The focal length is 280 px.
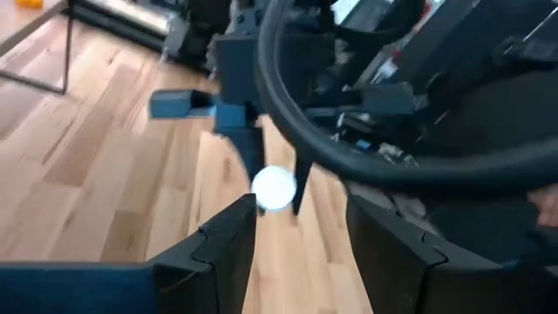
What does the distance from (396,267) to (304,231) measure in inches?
16.20

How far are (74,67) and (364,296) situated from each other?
59.6cm

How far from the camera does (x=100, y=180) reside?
352mm

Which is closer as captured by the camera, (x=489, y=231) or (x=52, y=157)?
(x=52, y=157)

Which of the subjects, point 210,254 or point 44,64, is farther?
point 44,64

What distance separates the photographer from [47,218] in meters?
0.296

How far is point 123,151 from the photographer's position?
39.7 centimetres

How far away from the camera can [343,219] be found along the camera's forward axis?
544 millimetres

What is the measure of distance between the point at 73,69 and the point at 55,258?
1.061ft

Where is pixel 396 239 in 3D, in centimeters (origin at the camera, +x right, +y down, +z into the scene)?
(2.9, 2.0, 7.0)

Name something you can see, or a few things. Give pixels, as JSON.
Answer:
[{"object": "cap", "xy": [275, 189]}]

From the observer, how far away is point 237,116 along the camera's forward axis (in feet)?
0.709

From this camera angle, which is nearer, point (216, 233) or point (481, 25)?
point (216, 233)

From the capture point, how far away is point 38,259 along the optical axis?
0.270 metres

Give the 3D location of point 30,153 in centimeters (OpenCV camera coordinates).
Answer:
(-29.8, -0.7, 33.2)

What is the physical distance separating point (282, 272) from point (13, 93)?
436 mm

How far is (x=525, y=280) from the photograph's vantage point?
38mm

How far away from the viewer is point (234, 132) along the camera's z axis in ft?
0.723
